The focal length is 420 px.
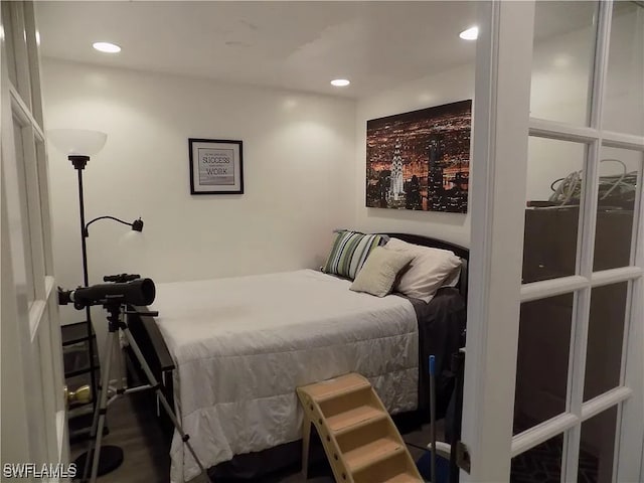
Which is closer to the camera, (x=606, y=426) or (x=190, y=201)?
(x=606, y=426)

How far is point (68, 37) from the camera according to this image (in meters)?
2.46

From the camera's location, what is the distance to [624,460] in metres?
1.13

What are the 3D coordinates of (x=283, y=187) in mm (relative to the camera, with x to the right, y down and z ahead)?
(-357, -497, 3844)

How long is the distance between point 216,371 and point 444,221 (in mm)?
2109

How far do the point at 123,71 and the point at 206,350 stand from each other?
2288 millimetres

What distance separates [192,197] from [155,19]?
1525mm

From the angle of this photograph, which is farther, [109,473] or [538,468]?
[109,473]

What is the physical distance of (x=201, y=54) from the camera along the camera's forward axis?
9.09 ft

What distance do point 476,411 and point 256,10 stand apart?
206 cm

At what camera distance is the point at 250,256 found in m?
3.74

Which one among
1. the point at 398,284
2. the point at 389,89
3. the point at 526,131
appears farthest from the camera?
the point at 389,89

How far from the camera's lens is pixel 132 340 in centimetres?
199

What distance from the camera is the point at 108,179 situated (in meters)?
3.13

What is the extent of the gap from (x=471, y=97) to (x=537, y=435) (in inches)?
103

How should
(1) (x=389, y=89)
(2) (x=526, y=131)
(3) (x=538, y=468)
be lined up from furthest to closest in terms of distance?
(1) (x=389, y=89) > (3) (x=538, y=468) > (2) (x=526, y=131)

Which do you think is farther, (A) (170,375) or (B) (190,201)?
(B) (190,201)

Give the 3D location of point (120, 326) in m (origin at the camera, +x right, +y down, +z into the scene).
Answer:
(-0.94, 0.40, 1.95)

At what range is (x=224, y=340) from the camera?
2.09 meters

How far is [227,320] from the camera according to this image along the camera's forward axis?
7.76ft

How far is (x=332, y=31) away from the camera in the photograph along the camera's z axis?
237 cm

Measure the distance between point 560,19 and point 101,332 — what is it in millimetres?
3333

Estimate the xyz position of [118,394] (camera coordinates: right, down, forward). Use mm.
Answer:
(-992, 747, 2027)
